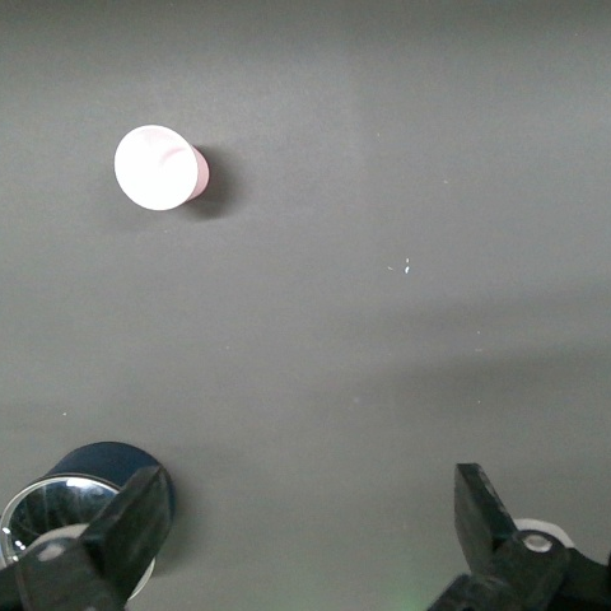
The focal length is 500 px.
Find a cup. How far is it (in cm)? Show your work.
Location: (159, 171)
Endpoints: (126, 136), (189, 199)
Span in pixels = √((189 - 126)² + (199 - 136)²) = 89 px
Actual span ≈ 7.8 cm
Distance from the camera = focal length · actual span / span in pixels = 500 · 7.8 / 89 = 43.8 cm
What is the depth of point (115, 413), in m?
0.595
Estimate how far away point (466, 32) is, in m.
0.500
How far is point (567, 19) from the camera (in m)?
0.496
